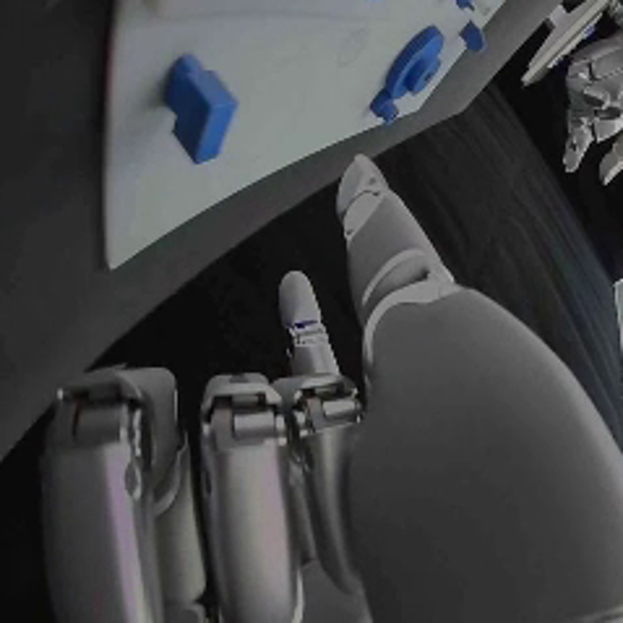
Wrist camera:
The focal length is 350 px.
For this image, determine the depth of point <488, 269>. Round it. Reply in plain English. In this image, the depth of point <488, 269> is roughly 45 inches.
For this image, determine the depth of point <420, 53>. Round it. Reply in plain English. In this image, the depth of point <420, 53> is roughly 9 inches.
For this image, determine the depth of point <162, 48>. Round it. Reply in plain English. In this image, the depth of point <162, 48> is roughly 4 inches.
